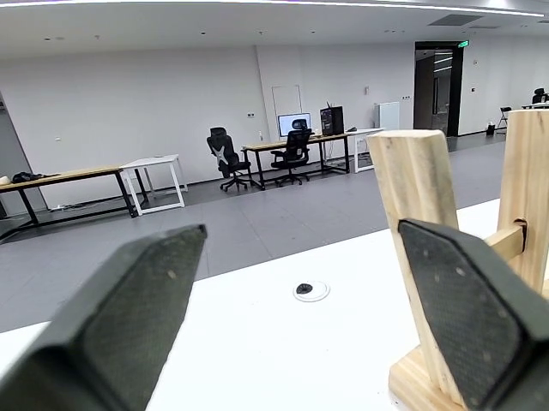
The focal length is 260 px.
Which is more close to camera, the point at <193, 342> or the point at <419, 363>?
The point at <419, 363>.
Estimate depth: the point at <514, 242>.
It's 191 mm away.
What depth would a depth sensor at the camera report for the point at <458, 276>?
It's 63 mm away.
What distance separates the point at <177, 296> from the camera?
Roughly 76 mm from the viewpoint.
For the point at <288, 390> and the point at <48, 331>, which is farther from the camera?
It's the point at <288, 390>.
